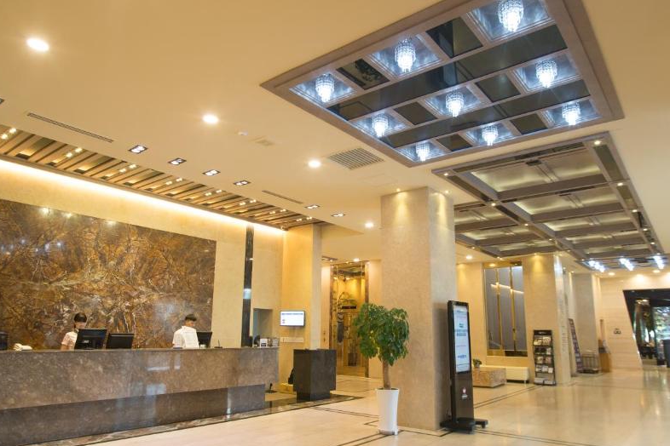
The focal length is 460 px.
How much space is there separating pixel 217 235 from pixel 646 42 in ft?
30.5

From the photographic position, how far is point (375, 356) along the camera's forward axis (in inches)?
278

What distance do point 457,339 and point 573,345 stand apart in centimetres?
1207

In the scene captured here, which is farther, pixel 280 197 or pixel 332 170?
pixel 280 197

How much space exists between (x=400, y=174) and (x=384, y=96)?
93.1 inches

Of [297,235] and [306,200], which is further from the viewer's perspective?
[297,235]

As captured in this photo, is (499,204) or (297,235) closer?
(499,204)

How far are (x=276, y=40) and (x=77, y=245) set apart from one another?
21.9 ft

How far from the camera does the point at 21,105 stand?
17.0 ft

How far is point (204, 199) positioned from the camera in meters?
10.2

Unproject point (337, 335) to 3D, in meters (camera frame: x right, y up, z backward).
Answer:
(0.06, -4.05, -16.38)

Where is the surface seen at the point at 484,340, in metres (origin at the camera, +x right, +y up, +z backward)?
(5.27, -4.16, -16.41)

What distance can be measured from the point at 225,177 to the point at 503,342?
12776 millimetres

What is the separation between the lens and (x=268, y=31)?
3.93 metres

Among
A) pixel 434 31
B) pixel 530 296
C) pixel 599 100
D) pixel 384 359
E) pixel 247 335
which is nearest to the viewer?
pixel 434 31

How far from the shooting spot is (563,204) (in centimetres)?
917

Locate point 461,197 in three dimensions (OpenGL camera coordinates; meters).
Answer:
(2.28, 0.46, -8.45)

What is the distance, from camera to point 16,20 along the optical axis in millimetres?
3770

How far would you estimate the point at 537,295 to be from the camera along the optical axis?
14523 millimetres

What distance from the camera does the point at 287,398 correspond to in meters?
10.2

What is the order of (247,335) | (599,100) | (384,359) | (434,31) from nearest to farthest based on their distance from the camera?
(434,31) < (599,100) < (384,359) < (247,335)

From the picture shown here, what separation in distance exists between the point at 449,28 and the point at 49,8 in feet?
10.7

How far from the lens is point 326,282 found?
55.2ft
